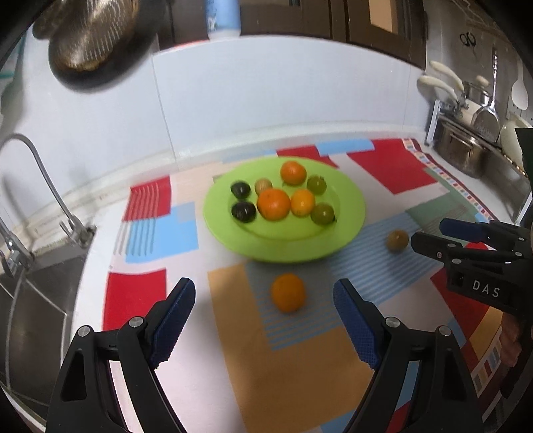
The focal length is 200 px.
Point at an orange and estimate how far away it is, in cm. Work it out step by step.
Pixel: (287, 290)
Endpoints: (284, 273), (291, 312)
Span in pixels = sqrt((291 - 284)^2 + (312 - 273)^2) = 40 px
Physical span ≈ 3.5 cm
Distance from the camera = focal length * physical span / span in pixels = 200 * 3.5 / 40 = 17.5 cm
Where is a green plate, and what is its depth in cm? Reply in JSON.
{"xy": [291, 239], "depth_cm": 23.2}
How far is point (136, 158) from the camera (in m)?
0.316
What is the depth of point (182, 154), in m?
0.343
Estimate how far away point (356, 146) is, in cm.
40.2
